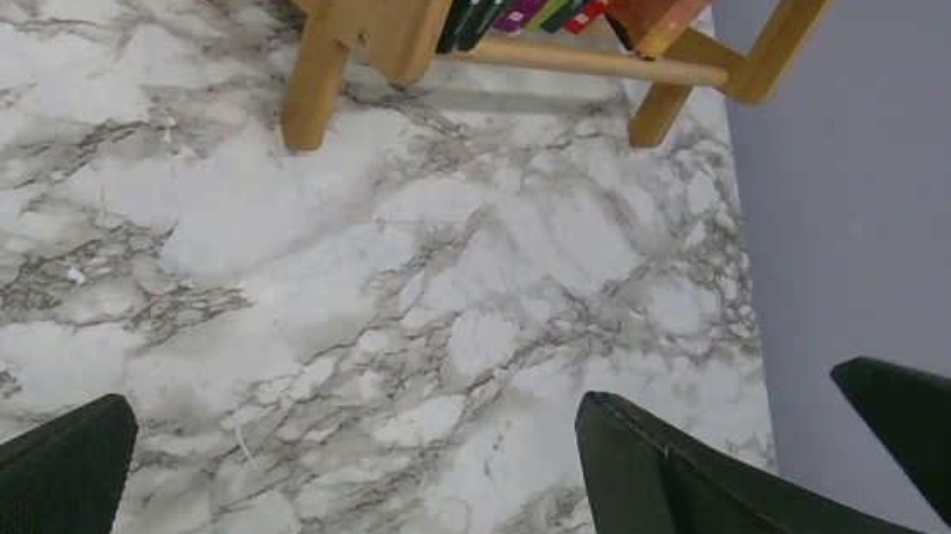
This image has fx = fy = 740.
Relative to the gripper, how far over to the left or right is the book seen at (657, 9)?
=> Looks like 17.8 cm right.
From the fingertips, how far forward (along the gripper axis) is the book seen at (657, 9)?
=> 36.1 cm or so.
